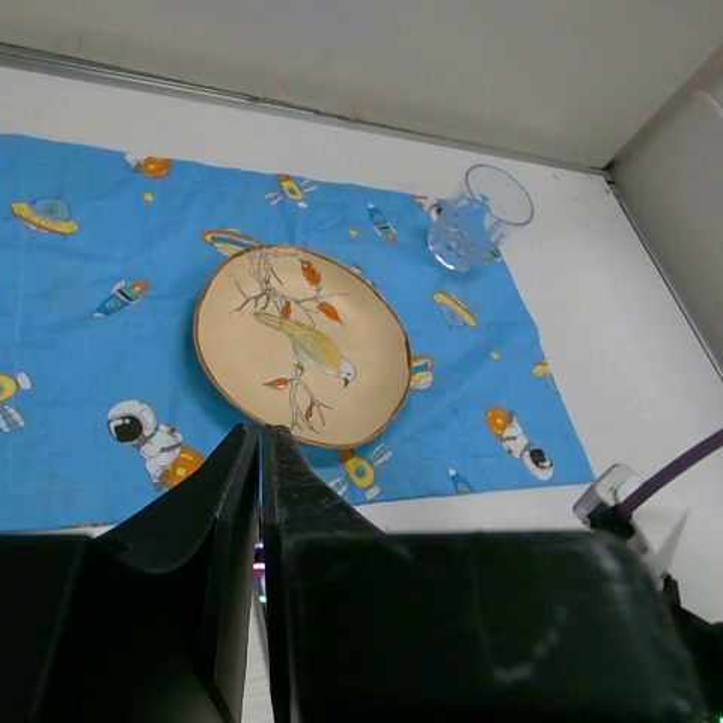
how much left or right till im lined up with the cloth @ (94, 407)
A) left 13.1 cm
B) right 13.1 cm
A) left 13.1 cm
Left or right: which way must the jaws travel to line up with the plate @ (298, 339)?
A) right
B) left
A) right
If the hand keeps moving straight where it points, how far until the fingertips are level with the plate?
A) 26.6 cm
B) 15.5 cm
A) 26.6 cm
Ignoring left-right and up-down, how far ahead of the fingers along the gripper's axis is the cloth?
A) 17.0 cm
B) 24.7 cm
A) 17.0 cm
